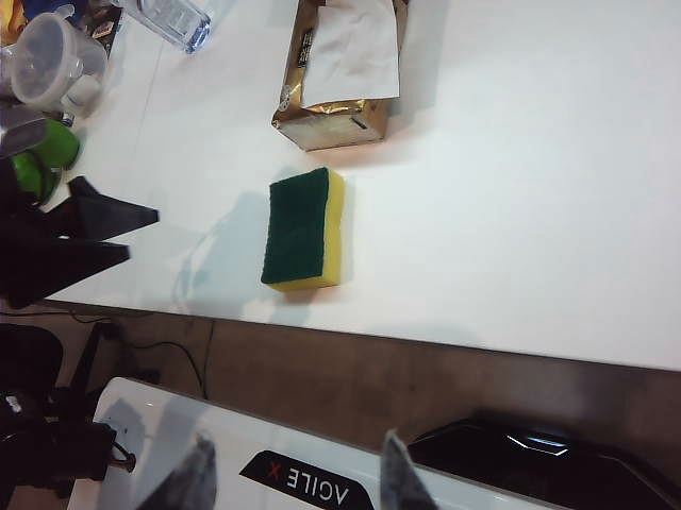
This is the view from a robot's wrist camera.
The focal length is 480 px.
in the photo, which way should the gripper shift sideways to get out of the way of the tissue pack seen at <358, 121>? left
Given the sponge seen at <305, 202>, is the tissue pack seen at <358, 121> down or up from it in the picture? up
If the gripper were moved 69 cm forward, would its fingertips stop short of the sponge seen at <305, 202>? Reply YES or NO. NO
